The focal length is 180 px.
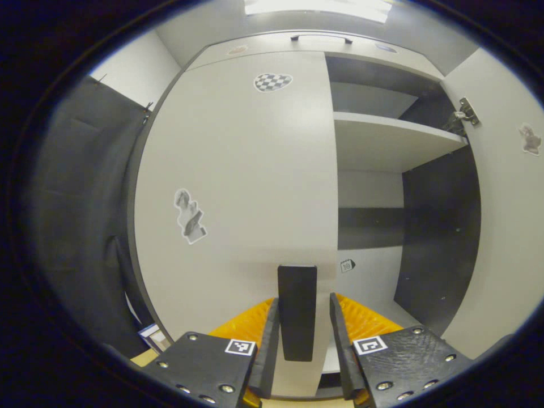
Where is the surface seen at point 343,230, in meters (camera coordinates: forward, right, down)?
(0.212, 0.089, 0.039)

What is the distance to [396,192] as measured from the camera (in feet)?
0.637

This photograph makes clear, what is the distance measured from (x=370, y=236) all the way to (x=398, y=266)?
0.067 meters

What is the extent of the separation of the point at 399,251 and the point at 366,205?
8.7cm

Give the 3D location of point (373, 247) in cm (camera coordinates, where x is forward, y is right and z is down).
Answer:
(20.3, 13.0, 6.6)

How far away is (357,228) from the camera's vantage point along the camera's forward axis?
0.682 ft

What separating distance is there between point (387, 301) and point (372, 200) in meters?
0.174

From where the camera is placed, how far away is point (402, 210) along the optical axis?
0.190m

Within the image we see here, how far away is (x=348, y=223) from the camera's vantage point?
0.689 ft

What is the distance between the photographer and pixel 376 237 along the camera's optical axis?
0.661ft

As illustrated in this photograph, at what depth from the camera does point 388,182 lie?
0.199 m

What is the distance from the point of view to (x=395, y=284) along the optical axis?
0.616ft

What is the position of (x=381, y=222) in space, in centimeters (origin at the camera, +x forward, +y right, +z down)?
(19.9, 13.9, 2.7)

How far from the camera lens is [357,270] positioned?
0.686ft

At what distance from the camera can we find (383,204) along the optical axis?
201mm

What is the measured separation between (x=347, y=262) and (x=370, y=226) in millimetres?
63
